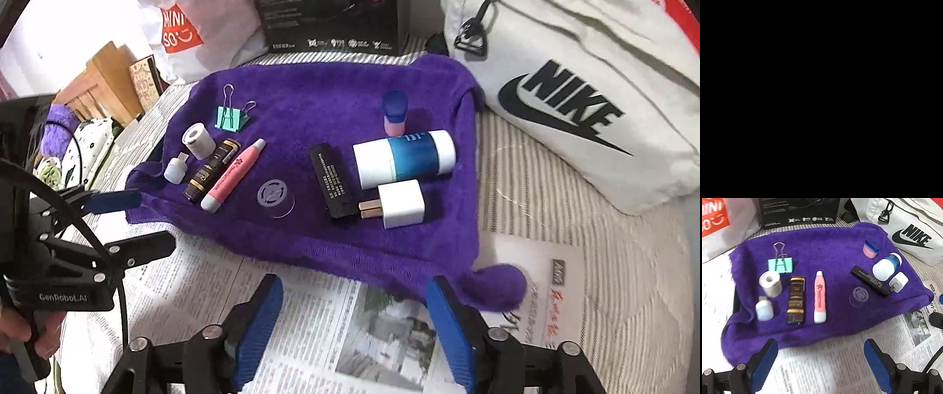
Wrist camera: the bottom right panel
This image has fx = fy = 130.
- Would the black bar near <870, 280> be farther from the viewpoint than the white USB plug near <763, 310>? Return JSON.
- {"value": true}
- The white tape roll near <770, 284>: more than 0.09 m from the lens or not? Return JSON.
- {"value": true}
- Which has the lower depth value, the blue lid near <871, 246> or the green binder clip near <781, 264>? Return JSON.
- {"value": "green binder clip"}
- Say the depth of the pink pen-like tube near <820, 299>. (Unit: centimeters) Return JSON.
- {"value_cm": 18.4}
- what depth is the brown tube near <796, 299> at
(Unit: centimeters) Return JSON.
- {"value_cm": 18.1}
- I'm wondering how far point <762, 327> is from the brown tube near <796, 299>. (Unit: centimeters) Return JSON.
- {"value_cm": 6.4}
